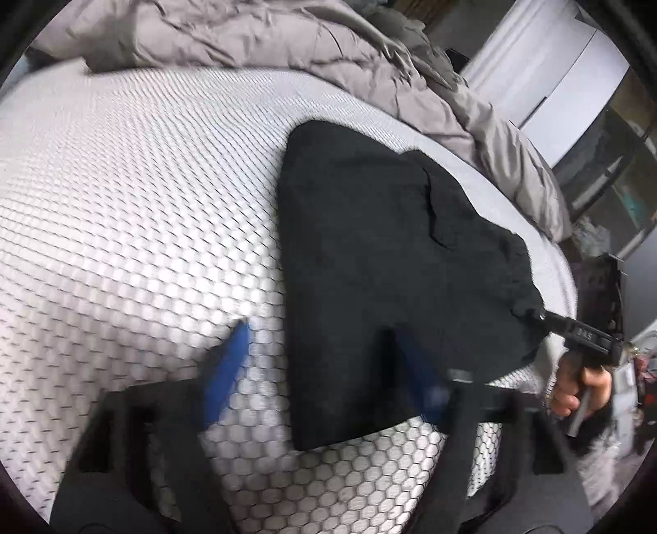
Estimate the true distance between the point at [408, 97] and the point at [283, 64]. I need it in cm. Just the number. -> 36.4
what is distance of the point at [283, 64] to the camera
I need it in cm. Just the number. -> 47.2
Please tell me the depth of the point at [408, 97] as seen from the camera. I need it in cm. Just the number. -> 59.4
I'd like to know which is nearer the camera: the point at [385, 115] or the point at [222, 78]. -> point at [222, 78]
